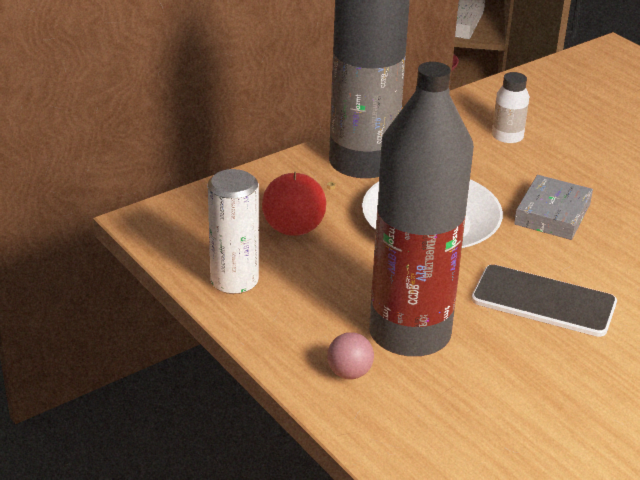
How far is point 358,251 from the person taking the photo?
4.707 feet

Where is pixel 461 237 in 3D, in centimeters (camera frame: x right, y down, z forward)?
(14.0, -0.2, 123.1)

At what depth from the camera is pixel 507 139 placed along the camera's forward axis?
5.372 ft

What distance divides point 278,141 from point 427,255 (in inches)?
36.65

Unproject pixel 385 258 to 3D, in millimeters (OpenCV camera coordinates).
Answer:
(65, 18, 1235)

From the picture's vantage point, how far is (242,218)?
1303 millimetres

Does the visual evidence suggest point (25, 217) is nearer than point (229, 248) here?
No

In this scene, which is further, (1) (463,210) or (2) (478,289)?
(2) (478,289)

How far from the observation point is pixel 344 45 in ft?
4.812

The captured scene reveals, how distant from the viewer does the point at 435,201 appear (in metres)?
1.176

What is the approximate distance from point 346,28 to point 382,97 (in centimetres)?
9.8

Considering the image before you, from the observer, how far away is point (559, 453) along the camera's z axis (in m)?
1.181

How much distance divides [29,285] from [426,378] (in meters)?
0.880

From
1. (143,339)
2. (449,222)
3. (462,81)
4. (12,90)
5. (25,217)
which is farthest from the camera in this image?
(462,81)

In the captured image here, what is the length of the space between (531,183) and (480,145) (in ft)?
0.342

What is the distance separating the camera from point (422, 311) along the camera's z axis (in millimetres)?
1254

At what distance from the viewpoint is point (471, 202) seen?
1.503 metres
